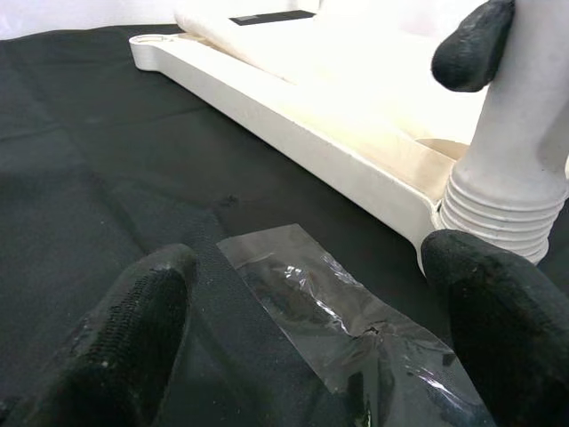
distance camera the point at (319, 330)
Measure in cm.
About 17.4 centimetres
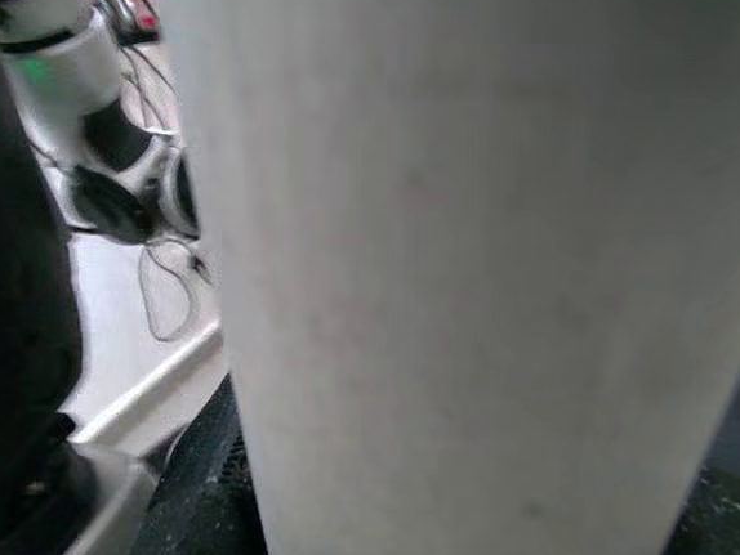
distance camera the point at (205, 506)
Measure in cm.
About 6.1 centimetres
